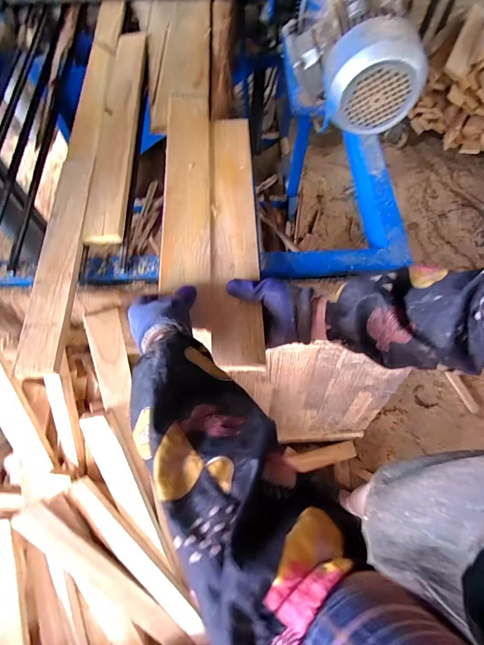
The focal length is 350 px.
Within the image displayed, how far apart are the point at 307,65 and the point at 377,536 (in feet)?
2.721

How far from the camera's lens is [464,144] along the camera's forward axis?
154.3 cm

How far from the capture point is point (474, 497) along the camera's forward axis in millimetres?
500

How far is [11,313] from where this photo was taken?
0.574 m

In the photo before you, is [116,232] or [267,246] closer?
[116,232]

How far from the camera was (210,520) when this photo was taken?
0.686 ft

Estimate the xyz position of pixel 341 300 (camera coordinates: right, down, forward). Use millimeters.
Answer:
(120, -26, 414)

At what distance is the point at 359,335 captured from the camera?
399 mm

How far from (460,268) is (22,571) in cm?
179.7

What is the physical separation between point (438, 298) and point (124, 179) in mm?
499

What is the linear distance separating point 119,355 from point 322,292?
35.6cm

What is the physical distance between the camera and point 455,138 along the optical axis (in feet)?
5.048

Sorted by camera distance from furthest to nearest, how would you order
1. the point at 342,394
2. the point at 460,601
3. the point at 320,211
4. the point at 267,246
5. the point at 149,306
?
the point at 320,211 > the point at 267,246 > the point at 342,394 > the point at 460,601 > the point at 149,306

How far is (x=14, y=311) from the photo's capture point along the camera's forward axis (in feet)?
1.872

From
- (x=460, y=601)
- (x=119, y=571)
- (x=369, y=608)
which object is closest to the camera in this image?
(x=369, y=608)

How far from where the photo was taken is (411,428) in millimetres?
1236

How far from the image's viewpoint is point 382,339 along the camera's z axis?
1.318 feet

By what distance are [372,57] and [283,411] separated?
0.767 metres

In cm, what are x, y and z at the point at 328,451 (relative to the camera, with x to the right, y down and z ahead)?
(28.4, 42.4, 113.3)

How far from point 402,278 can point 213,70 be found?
23.68 inches

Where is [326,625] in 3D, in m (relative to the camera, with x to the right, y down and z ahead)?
(0.038, 0.136, 0.154)

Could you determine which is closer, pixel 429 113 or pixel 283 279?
pixel 283 279
